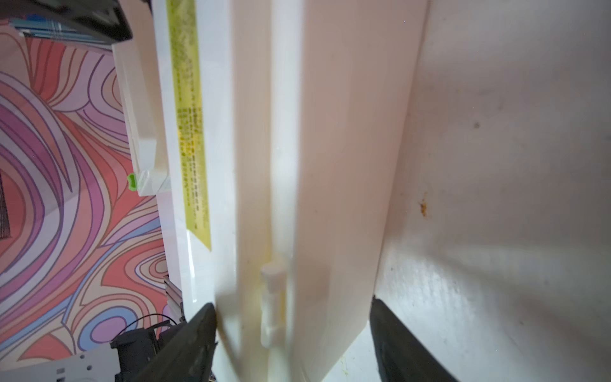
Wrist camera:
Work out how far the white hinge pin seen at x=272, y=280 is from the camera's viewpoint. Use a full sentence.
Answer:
The distance from the camera to the white hinge pin seen at x=272, y=280 comes out to 7.1cm.
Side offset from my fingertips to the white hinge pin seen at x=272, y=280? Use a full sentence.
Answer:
Compared with the fingertips, the white hinge pin seen at x=272, y=280 sits off to the side by 0.9cm left.
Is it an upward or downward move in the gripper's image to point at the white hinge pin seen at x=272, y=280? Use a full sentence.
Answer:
Aiming the end effector at the white hinge pin seen at x=272, y=280 requires, in the camera image, a move up.
